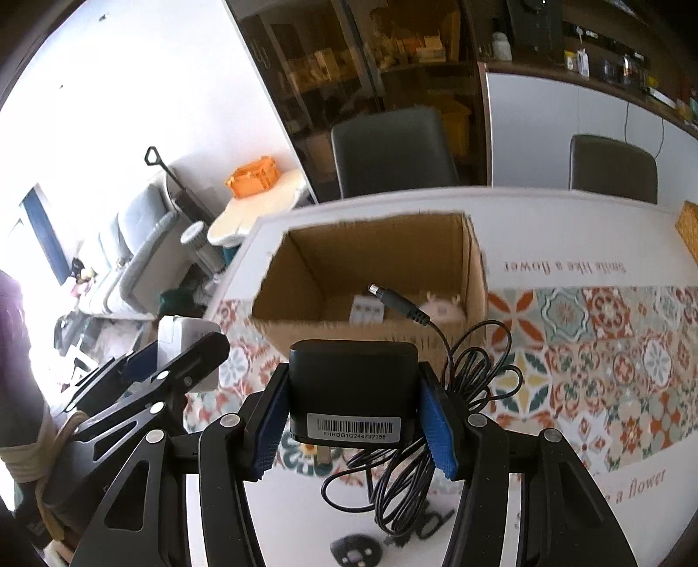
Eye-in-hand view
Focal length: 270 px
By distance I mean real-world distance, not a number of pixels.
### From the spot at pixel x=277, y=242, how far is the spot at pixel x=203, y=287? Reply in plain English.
The spot at pixel x=277, y=242 and the spot at pixel x=203, y=287 sit about 160.2 centimeters from each other.

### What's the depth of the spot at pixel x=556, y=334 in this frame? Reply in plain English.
The camera's distance to the spot at pixel x=556, y=334 comes out to 30.5 centimeters.

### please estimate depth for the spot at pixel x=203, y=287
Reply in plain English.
From the viewpoint of this photo, the spot at pixel x=203, y=287 is 187.5 centimeters away.

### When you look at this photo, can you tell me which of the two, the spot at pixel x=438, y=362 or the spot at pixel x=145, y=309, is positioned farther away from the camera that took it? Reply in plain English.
Between the spot at pixel x=438, y=362 and the spot at pixel x=145, y=309, the greater distance from the camera belongs to the spot at pixel x=145, y=309.

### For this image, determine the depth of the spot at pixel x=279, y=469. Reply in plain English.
The depth of the spot at pixel x=279, y=469 is 30.8 centimeters.

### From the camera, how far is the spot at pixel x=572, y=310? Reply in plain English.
Relative to the camera, the spot at pixel x=572, y=310 sits at a depth of 31.3 centimeters.

